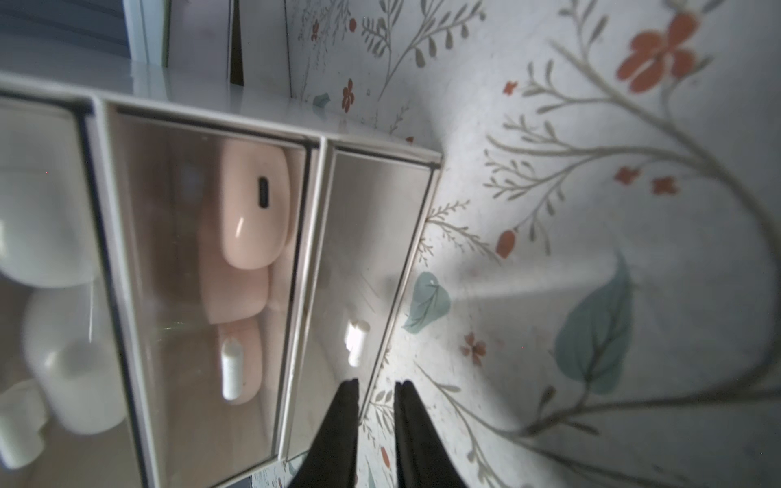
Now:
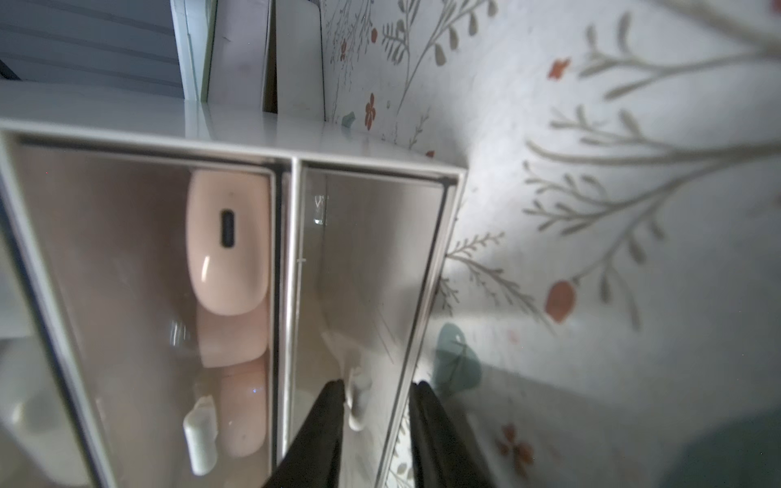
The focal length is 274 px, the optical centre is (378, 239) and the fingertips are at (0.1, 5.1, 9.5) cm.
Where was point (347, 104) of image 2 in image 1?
[320, 84]
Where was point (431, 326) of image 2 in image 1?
[411, 277]
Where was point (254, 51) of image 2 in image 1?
[216, 17]
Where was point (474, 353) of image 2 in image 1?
[444, 290]
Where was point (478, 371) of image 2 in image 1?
[448, 302]
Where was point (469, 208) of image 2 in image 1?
[443, 183]
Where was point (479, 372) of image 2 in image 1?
[449, 303]
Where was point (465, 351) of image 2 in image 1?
[438, 290]
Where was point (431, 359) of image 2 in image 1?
[409, 302]
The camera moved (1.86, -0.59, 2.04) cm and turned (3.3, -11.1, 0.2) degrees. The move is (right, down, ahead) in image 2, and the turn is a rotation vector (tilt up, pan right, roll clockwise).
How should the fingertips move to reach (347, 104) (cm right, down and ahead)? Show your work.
Same point in image 1: (320, 84)
Lens distortion: small
With the camera's turn undone = (320, 84) rotated by (-3.3, 11.1, -0.2) degrees = (374, 107)
Parallax in x = 374 - 347 = 27 px
Pixels from centre = 374 - 378 = -4 px
Depth = (focal length · move right - pixels from centre · move ahead) / parallax = (274 · 1.86 - (-4) · 2.04) / 27 = (509.64 - (-8.16)) / 27 = 517.8 / 27 = 19.2 cm
Right of the camera ≈ -2.2 cm
Down from the camera ≈ -8.8 cm
Offset = (right, down, depth) - fingertips = (-2.2, -8.8, 19.2) - (0.1, 5.1, 9.5) = (-2.3, -13.9, 9.7) cm
Would closing now pinch that exact spot? no
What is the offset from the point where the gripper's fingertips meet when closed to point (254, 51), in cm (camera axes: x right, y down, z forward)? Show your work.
Same point in image 1: (216, 17)
Lens distortion: small
With the camera's turn undone = (216, 17) rotated by (-3.3, 11.1, -0.2) degrees = (285, 60)
Parallax in x = 285 - 254 = 31 px
Pixels from centre = 285 - 378 = -93 px
Depth = (focal length · move right - pixels from centre · move ahead) / parallax = (274 · 1.86 - (-93) · 2.04) / 31 = (509.64 - (-189.72)) / 31 = 699.36 / 31 = 22.6 cm
Right of the camera ≈ -10.3 cm
Down from the camera ≈ -14.4 cm
Offset = (right, down, depth) - fingertips = (-10.3, -14.4, 22.6) - (0.1, 5.1, 9.5) = (-10.4, -19.5, 13.1) cm
Would closing now pinch that exact spot? no
